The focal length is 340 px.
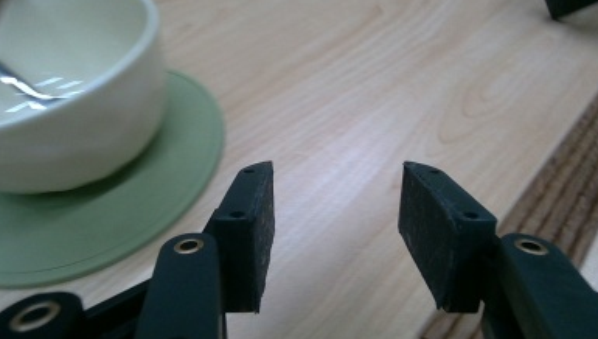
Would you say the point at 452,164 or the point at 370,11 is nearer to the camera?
the point at 452,164

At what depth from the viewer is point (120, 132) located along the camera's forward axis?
0.148 meters

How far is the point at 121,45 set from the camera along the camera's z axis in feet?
0.634

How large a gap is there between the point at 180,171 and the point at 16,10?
4.87 inches

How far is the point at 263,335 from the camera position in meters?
0.136

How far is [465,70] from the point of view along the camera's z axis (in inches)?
9.35

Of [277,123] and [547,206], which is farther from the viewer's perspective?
[277,123]

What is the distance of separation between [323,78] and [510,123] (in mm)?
122

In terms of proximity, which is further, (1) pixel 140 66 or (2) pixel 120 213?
(2) pixel 120 213

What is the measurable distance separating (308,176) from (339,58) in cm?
11.1

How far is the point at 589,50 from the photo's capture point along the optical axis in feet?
0.818

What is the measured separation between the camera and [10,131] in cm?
11.4

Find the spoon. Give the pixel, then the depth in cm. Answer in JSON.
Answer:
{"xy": [22, 86], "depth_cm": 17.3}

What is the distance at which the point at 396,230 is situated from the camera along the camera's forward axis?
0.533 feet

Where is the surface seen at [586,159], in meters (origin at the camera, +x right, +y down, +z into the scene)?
(0.160, -0.006, 0.183)

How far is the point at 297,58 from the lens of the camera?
0.251 meters

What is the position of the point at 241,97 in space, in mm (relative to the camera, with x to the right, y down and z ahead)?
(-38, -48, 226)

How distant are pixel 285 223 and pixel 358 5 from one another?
224 mm
